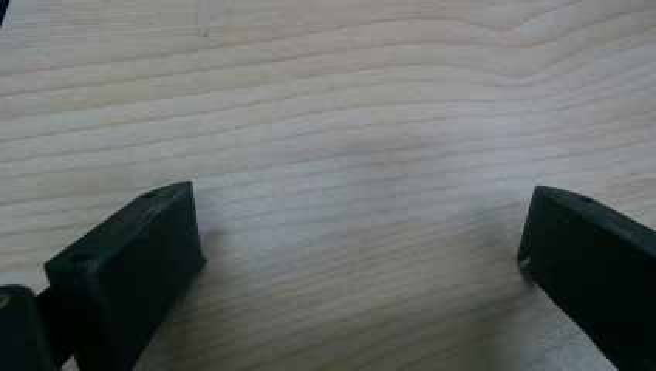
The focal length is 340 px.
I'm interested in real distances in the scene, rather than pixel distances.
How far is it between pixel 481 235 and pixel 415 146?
36 millimetres

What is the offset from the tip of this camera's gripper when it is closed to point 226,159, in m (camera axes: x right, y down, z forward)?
(-0.044, -0.016, 0.001)

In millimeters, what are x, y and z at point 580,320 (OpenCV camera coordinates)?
(55, 30, 73)

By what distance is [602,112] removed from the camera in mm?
122

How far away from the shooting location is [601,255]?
6.7 cm

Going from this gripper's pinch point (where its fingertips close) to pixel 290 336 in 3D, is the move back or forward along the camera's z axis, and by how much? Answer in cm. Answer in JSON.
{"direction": "back", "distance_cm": 2.3}

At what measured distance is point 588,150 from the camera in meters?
0.115

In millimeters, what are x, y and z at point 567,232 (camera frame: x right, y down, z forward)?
(53, 10, 74)

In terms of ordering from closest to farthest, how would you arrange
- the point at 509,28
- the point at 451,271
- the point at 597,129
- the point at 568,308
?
the point at 568,308, the point at 451,271, the point at 597,129, the point at 509,28

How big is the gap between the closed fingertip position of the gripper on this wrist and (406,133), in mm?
32

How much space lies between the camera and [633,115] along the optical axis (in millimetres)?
121

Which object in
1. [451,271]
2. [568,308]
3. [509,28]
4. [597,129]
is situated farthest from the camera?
[509,28]

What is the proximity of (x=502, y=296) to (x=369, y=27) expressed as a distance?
4.42 inches

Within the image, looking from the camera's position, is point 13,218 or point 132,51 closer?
point 13,218

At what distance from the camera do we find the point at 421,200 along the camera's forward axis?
0.108m

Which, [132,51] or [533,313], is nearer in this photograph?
[533,313]

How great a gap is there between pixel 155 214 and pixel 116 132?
0.069 m

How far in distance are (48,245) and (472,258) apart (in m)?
0.129

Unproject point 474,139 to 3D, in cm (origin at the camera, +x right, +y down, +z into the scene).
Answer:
(5.1, -1.6, 11.7)

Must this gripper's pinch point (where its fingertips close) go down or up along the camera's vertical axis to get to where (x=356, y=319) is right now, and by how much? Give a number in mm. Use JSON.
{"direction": "down", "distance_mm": 29}

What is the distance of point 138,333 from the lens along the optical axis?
0.064 m

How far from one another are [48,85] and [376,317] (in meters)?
0.145

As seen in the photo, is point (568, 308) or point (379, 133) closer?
point (568, 308)

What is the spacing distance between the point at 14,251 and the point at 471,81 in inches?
6.43

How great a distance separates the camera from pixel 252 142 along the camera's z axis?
0.117 metres

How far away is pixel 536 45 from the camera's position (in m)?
0.135

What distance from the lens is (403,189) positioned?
0.359 ft
